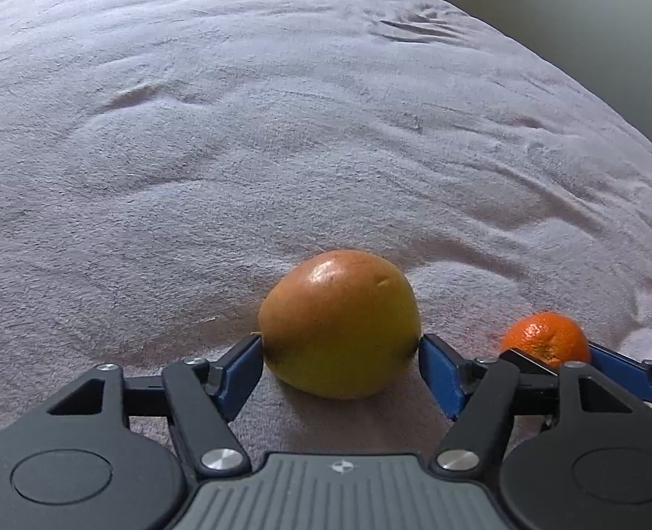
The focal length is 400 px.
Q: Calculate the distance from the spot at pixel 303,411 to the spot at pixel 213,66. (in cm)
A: 33.1 cm
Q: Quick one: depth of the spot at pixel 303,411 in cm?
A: 16.9 cm
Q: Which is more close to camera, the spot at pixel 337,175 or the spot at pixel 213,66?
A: the spot at pixel 337,175
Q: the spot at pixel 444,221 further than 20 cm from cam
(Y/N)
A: Y
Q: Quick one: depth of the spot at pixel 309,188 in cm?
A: 25.5 cm
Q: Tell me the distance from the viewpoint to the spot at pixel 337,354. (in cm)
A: 14.1 cm
